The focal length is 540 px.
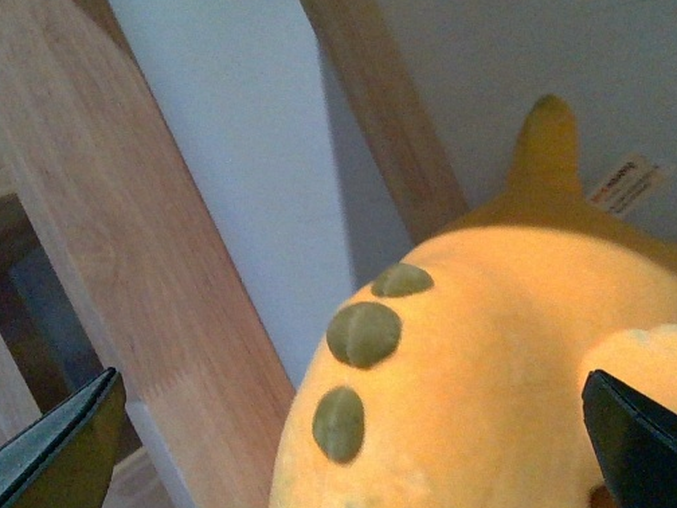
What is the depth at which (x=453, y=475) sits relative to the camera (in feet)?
0.367

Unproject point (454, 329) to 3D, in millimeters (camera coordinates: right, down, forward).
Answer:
(27, 18, 127)

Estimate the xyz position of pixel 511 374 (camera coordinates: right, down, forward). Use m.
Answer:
(0.041, 0.028, 0.127)

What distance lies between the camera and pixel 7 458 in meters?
0.071

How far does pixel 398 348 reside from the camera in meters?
0.124

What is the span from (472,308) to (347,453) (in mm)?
47

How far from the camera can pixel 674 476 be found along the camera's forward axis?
0.079m

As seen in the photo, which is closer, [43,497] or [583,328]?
[43,497]

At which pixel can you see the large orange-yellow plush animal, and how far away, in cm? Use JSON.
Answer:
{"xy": [481, 399], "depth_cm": 12.1}

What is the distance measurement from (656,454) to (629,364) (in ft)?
0.209

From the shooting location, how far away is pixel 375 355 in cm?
12.3

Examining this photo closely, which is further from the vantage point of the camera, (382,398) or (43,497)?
(382,398)

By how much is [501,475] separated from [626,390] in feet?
0.117

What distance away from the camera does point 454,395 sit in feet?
0.391

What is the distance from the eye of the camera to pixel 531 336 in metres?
0.138

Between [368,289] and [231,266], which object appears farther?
[231,266]

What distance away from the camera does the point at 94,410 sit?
8.4 cm
